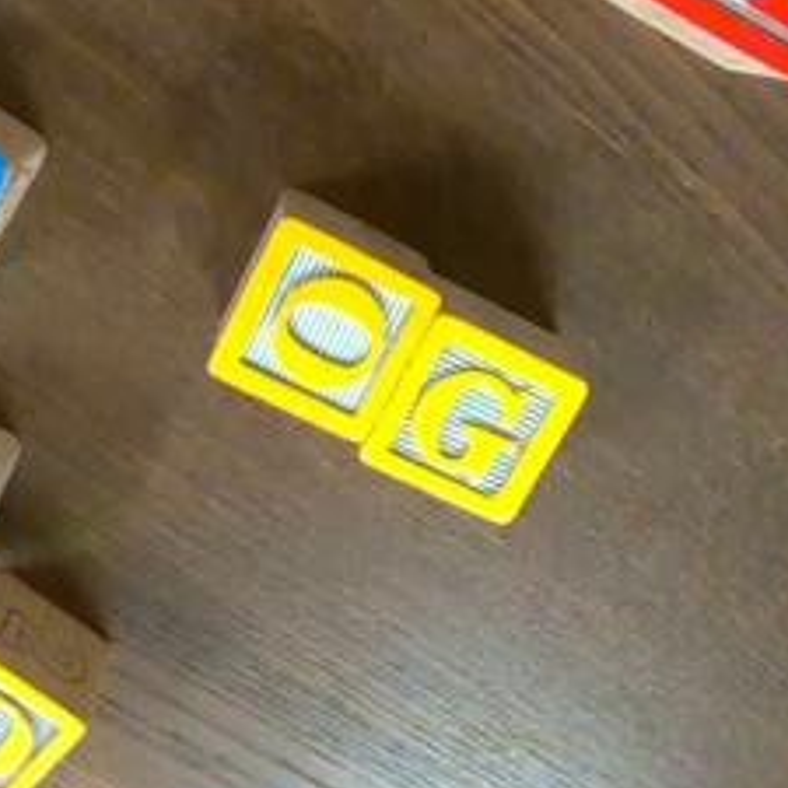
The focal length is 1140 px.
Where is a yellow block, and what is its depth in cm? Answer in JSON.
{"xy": [485, 408], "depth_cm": 19.9}
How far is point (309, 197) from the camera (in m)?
0.21
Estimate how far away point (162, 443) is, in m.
0.23
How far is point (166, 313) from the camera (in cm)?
22.1
